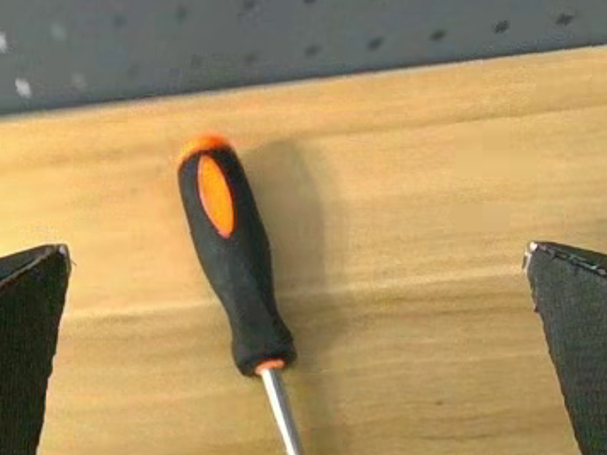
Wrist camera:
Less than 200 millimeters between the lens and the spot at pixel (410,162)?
no
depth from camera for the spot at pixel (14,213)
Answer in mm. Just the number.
244
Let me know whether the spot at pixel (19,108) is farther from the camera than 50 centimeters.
no
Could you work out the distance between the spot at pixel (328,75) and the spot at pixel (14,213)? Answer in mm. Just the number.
140
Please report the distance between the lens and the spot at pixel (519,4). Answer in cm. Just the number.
26.7
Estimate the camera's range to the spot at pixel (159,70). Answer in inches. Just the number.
10.9
